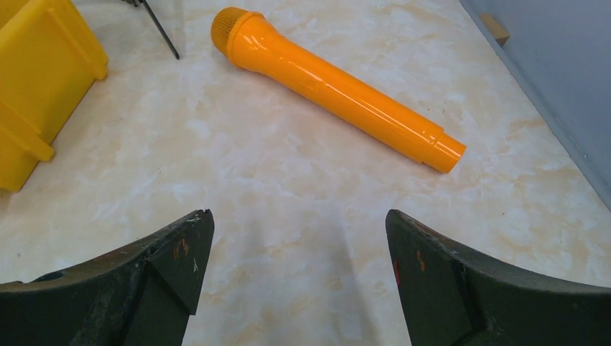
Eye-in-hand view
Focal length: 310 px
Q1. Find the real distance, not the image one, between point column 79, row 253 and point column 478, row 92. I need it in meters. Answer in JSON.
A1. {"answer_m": 0.345}

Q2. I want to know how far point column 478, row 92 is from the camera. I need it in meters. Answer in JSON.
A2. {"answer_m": 0.286}

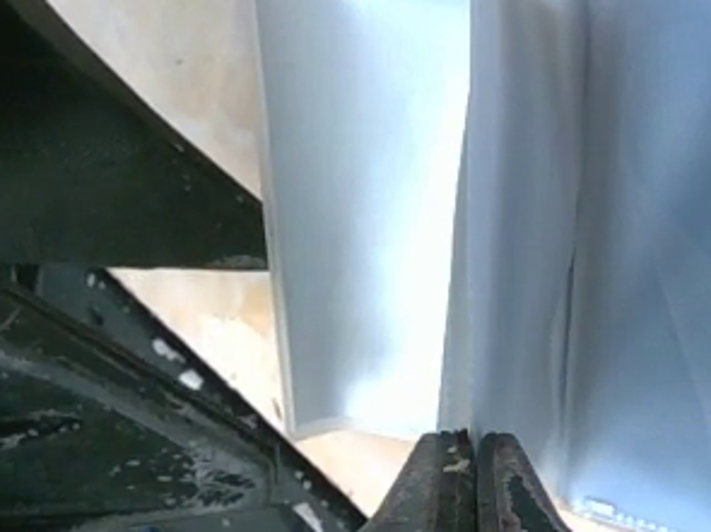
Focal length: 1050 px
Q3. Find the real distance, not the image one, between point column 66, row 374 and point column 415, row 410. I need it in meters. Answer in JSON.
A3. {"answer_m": 0.077}

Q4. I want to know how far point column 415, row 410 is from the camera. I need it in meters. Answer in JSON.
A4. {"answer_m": 0.217}

